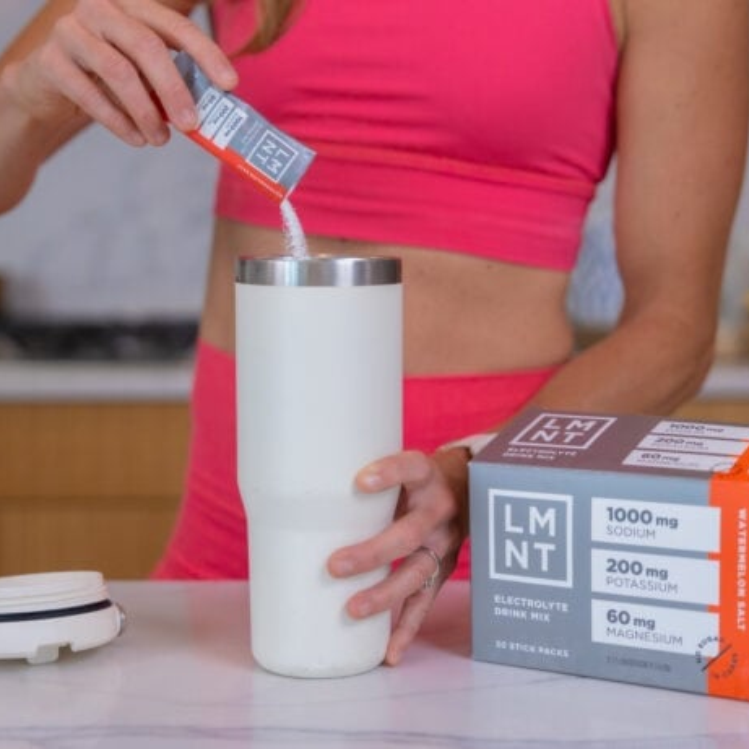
[INFO] the white tumbler at (314, 447) ↔ the lmnt box at (645, 551) distance (metres): 0.18
[INFO] distance from the spot at (688, 36) to the spot at (299, 592) (metres): 0.56
[INFO] straight-line distance the spot at (483, 601) to the spot at (125, 116) (metres): 0.34
[INFO] camera depth of the white tumbler at (314, 447) (metres): 1.24
[INFO] the spot at (688, 36)/the spot at (483, 601) closer to camera: spot at (483, 601)
[INFO] the spot at (125, 116) distance from viewpoint (metres): 1.36
